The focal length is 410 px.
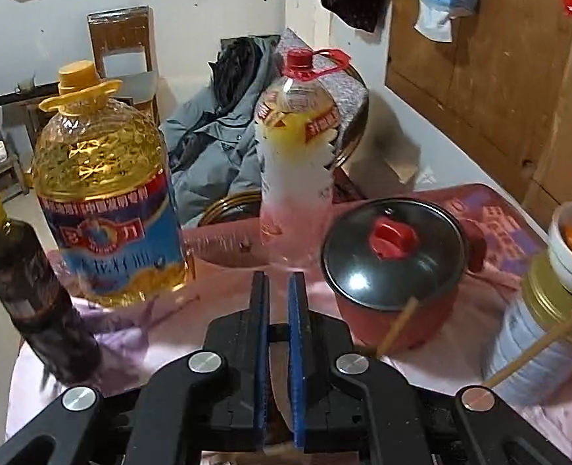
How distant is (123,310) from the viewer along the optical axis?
1.645 feet

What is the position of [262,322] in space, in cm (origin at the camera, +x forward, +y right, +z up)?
(9.9, -0.6, -2.2)

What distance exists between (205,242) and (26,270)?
1.103 feet

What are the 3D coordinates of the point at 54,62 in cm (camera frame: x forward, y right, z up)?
(197.8, -139.2, 98.0)

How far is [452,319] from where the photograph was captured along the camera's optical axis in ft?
1.706

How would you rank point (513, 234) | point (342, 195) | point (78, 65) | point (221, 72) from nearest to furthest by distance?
1. point (78, 65)
2. point (513, 234)
3. point (221, 72)
4. point (342, 195)

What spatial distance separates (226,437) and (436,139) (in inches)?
41.73

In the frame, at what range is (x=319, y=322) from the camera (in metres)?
0.100

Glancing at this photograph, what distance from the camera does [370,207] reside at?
50.9 centimetres

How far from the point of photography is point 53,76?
2031 mm

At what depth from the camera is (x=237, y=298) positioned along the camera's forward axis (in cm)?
55.3

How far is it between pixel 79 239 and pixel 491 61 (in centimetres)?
82.5

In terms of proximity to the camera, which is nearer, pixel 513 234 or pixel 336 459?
pixel 336 459

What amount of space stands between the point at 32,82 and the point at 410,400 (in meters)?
2.570

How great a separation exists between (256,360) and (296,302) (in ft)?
0.084

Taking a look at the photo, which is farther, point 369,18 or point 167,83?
point 167,83

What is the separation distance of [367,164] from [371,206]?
40.66 inches

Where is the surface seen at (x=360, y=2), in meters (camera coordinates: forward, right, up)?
(1.033, 0.224, 0.667)

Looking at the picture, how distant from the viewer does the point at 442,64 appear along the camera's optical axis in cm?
89.3

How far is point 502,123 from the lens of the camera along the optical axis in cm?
74.6

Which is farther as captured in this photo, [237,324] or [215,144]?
[215,144]

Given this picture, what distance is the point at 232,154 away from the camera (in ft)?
3.372

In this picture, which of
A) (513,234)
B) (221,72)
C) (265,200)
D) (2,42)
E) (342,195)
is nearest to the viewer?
(265,200)
